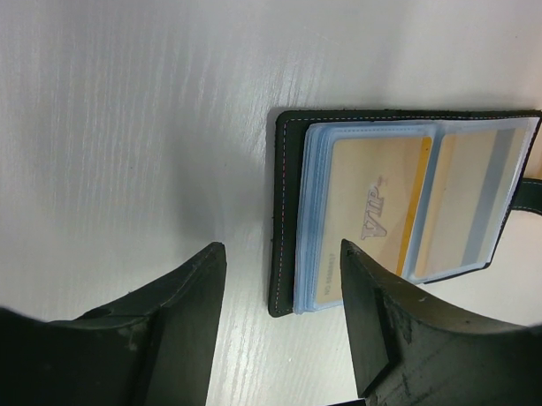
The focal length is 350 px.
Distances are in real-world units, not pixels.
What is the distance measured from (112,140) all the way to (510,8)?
18.5cm

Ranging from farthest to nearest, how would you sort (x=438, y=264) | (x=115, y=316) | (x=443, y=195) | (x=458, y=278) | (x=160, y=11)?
(x=458, y=278), (x=438, y=264), (x=443, y=195), (x=160, y=11), (x=115, y=316)

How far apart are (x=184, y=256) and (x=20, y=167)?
0.068 metres

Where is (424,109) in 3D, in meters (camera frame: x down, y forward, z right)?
(-0.045, 0.164, 0.074)

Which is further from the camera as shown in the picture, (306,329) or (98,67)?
(306,329)

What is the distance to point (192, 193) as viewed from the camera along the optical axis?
142 millimetres

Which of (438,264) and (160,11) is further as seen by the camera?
(438,264)

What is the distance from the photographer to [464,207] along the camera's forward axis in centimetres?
18.6

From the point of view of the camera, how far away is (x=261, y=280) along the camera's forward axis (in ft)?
0.559

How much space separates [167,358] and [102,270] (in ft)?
0.265

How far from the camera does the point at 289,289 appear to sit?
0.168 meters

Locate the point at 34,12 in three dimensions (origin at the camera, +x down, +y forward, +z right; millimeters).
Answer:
(-57, 104, -70)

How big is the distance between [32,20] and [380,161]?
0.445ft

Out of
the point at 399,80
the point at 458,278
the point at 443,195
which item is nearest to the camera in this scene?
the point at 399,80

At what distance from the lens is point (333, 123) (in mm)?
143

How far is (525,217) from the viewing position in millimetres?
224

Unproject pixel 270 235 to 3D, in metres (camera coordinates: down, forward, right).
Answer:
(0.015, 0.162, 0.000)

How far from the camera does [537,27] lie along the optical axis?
16.7 centimetres

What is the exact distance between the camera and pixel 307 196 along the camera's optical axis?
14.9cm

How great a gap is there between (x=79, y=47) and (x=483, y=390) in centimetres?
13.4

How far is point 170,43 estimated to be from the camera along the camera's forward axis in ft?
0.389

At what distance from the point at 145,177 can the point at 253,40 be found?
0.215 feet

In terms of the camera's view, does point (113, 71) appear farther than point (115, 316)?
Yes
